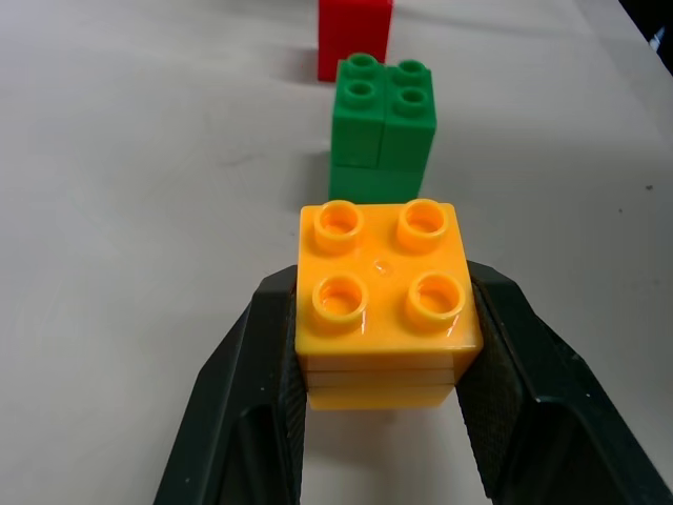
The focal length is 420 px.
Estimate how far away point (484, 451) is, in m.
0.07
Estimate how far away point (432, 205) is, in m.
0.08
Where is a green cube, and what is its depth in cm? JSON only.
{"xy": [359, 113], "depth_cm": 11.9}
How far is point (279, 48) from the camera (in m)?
0.21
